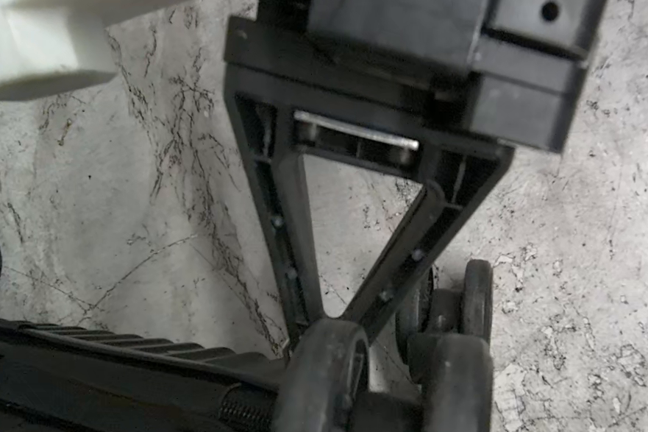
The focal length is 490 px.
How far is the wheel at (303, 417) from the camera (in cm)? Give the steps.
Physical size: about 1.3 cm
Endpoints: (274, 409), (344, 430)
Apparent size = sqrt((344 - 274)^2 + (430 - 409)^2) = 73 px
Depth = focal length * physical size / apparent size = 490 * 1.3 / 73 = 8.7 cm
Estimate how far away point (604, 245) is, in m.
0.249
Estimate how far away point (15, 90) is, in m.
0.111
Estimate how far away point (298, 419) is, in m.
0.088
